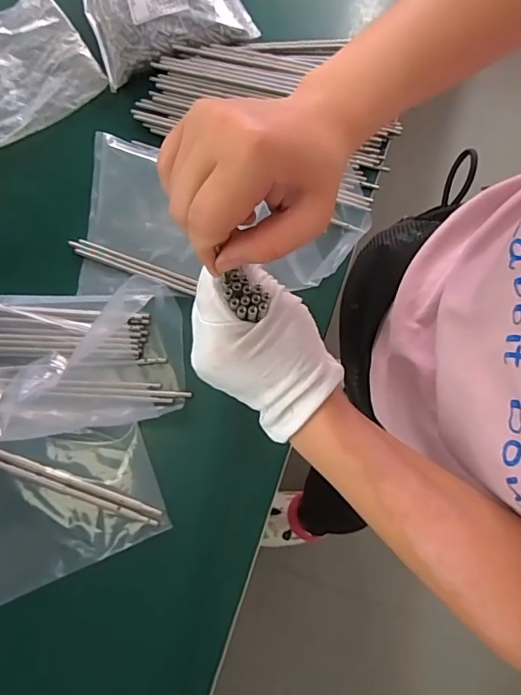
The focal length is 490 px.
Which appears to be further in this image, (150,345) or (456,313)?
(150,345)

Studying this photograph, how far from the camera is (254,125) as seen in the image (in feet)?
0.679

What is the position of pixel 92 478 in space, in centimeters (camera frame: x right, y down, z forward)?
(-16.9, 12.7, 50.6)

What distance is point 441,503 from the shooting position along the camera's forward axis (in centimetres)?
27.9

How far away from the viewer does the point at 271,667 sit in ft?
4.339

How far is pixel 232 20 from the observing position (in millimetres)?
555

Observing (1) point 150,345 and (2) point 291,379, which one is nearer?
(2) point 291,379

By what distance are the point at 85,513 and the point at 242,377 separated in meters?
0.297

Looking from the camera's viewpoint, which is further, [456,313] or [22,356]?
[22,356]

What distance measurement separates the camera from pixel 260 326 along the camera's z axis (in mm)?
284

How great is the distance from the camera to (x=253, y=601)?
4.673ft

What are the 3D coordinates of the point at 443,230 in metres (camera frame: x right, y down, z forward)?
(0.149, -0.097, 0.391)

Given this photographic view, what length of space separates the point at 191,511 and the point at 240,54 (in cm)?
51.5

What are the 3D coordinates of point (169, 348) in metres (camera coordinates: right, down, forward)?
(-0.098, -0.003, 0.529)

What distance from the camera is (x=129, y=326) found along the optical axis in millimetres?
527

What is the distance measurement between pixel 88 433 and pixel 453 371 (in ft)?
1.169

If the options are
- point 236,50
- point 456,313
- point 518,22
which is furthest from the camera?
point 236,50

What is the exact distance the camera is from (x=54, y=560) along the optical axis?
0.490m

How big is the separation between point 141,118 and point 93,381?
1.023ft

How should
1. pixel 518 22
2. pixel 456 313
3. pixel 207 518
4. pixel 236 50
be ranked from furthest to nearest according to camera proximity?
pixel 236 50 > pixel 207 518 > pixel 456 313 > pixel 518 22

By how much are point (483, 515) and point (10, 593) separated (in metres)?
0.436

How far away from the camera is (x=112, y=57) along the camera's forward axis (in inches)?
22.25

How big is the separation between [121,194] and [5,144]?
167mm
